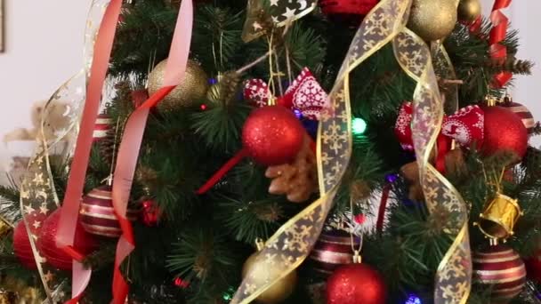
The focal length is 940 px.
Query: If you stretched a string from the red and gold striped ball at [101, 213] straight to the spot at [501, 257], how long would it be?
1) 0.485 m 2) 0.304 m
Result: 1)
Query: depth of the red and gold striped ball at [101, 213]
1) 1.146 m 2) 0.777 m
Result: 1)
Query: At what distance from the camera does the red glitter bauble at [272, 135] appear?
1) 0.731 m 2) 0.512 m 3) 1.043 m 4) 0.359 m
Result: 3)
Query: Estimate the camera's range to the pinecone ornament at [295, 175].
1) 1.080 m 2) 1.960 m 3) 0.596 m 4) 0.328 m
Result: 1)
